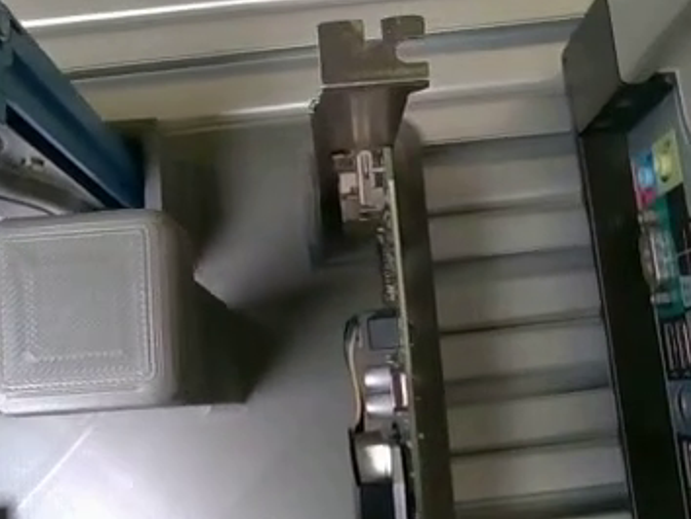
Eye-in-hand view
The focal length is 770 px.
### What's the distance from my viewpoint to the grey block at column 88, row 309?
roughly 0.108 m

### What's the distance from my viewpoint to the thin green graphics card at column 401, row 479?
roughly 0.167 m

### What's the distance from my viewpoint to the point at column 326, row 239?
roughly 0.254 m

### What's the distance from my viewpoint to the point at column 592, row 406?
roughly 0.249 m

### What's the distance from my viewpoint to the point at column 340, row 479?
roughly 0.241 m

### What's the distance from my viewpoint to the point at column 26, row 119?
roughly 0.152 m

